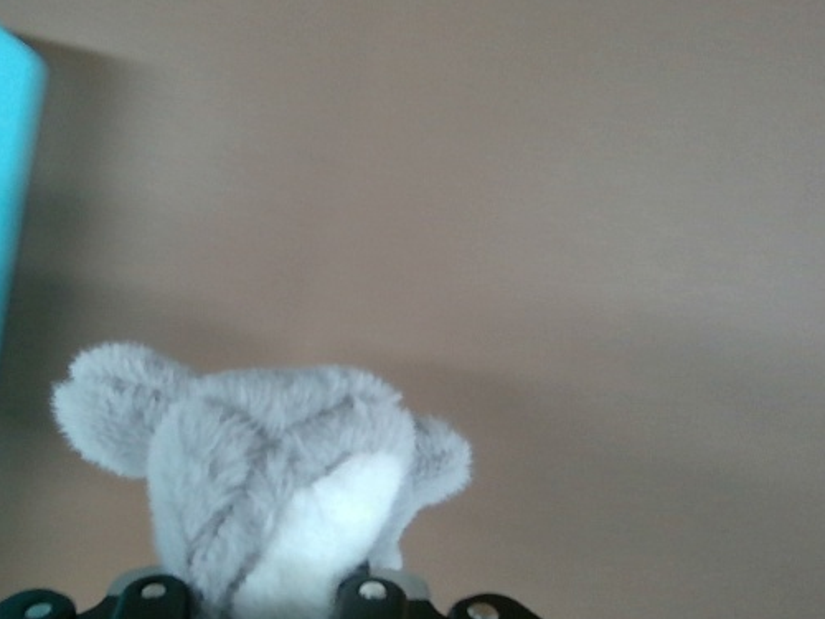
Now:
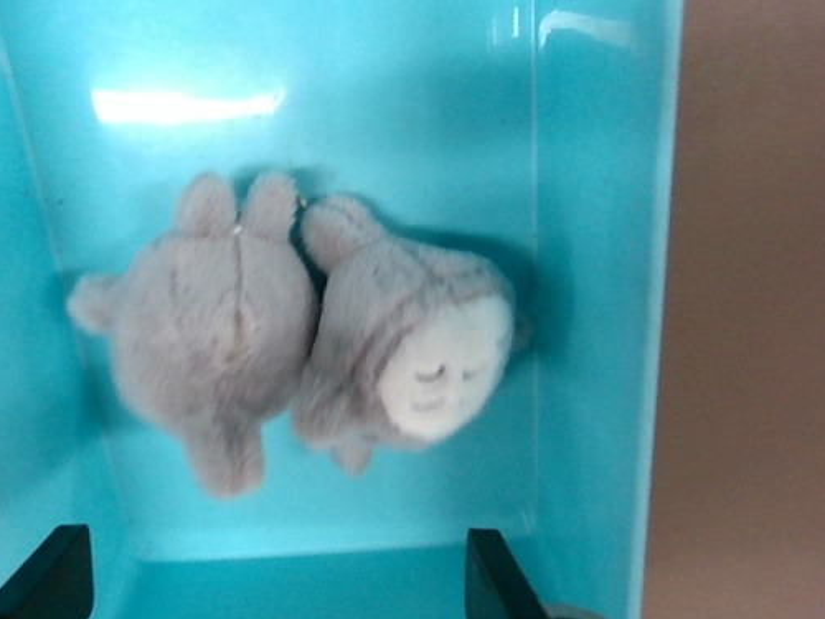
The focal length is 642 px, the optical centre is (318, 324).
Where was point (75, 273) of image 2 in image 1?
out of view
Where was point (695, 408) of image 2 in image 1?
[82, 482]
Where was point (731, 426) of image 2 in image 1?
[108, 509]
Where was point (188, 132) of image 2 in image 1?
out of view
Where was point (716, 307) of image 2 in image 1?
hidden
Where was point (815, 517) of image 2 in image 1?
hidden
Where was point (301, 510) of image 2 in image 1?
out of view
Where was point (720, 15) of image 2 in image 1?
[136, 183]
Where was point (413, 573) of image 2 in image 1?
out of view
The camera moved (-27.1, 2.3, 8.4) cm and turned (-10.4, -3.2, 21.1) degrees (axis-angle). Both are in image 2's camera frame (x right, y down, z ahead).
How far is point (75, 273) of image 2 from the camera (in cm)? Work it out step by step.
Same point in image 1: out of view, so can't triangulate
Depth by eye ≈ 29.9 cm
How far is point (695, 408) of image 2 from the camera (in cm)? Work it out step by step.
Same point in image 1: (82, 482)
Lens distortion: small
Without the rotation = (82, 482) rotated by (10.4, 3.2, -21.1) degrees = (177, 427)
Disparity in x = 177 − 695 = -518 px
Pixels from centre = 177 − 318 = -141 px
Depth = (focal length × move right − pixels from centre × move ahead) ÷ disparity = (642 × (-27.1) − (-141) × 8.4) ÷ (-518) = (-17398.2 − (-1184.4)) ÷ (-518) = -16213.8 ÷ (-518) = 31.3 cm
